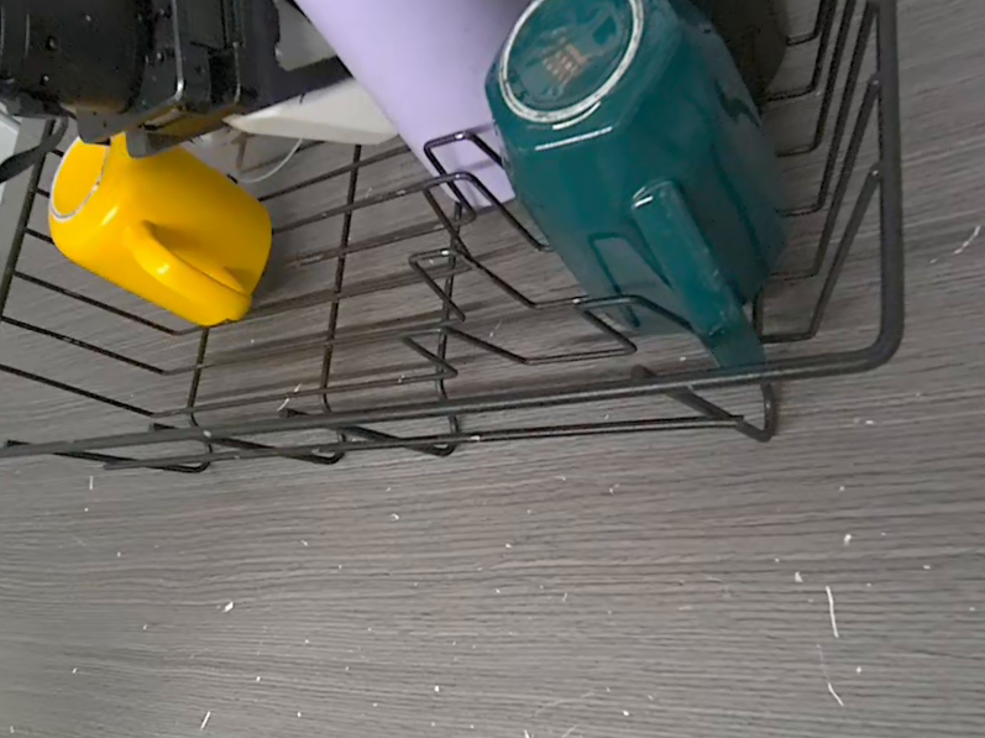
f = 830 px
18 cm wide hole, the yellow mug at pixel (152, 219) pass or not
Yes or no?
Yes
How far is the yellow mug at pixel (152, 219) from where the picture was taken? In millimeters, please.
421 mm
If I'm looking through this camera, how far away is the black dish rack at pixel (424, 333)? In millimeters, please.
428 mm
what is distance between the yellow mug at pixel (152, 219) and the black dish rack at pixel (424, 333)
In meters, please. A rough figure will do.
0.15 m
